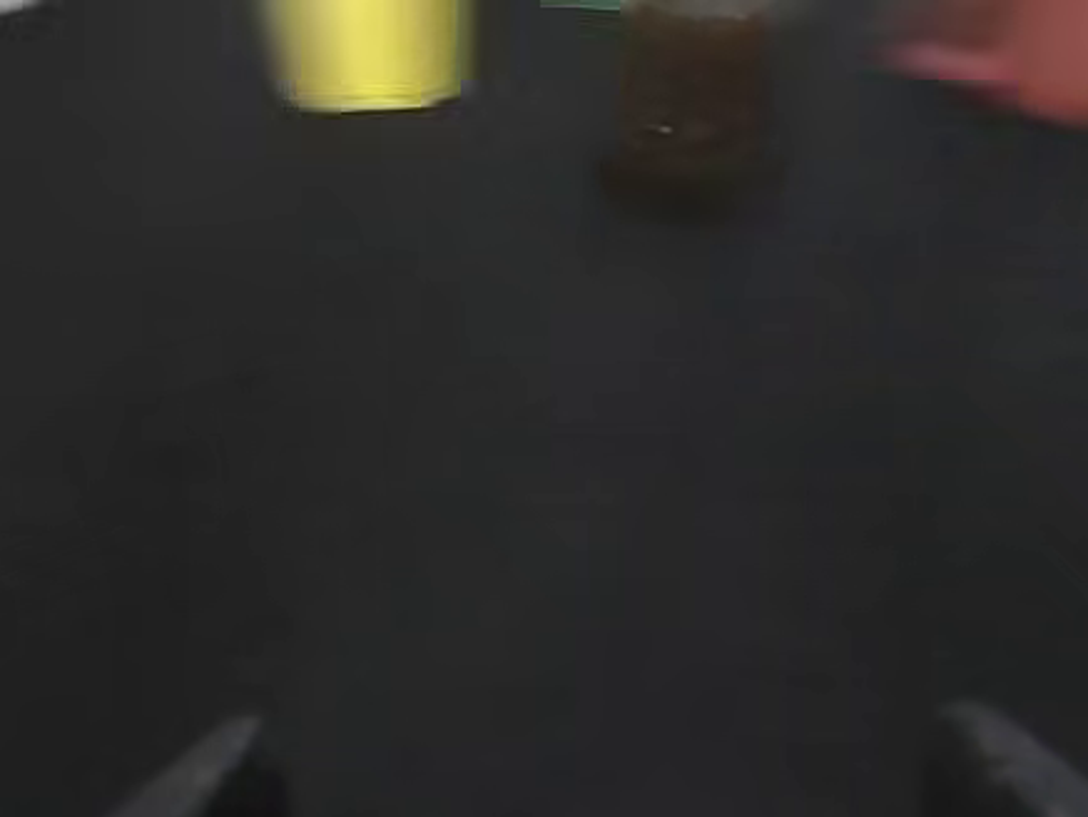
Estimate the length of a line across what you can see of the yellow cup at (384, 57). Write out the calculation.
Actual size ≈ 7.2 cm
Endpoints: (270, 57), (466, 57)
Apparent size = 466 − 270 = 196 px
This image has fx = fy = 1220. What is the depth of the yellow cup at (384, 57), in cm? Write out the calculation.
Depth = focal length × actual size ÷ apparent size = 1220 × 7.2 ÷ 196 = 44.8 cm
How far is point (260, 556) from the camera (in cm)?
31.4
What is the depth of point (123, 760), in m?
0.279
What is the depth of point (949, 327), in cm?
36.8
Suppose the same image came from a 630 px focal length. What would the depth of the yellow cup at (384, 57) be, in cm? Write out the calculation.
Depth = focal length × actual size ÷ apparent size = 630 × 7.2 ÷ 196 = 23.1 cm
